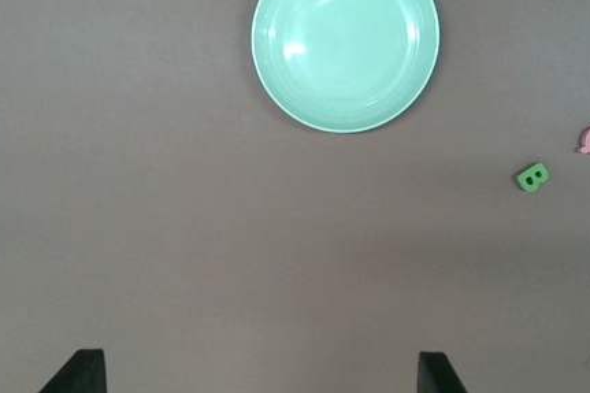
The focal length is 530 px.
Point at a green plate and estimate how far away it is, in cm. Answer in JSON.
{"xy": [345, 37], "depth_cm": 58.4}
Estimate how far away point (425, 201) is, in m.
0.61
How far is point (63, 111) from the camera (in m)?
0.62
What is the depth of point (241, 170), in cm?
62.0
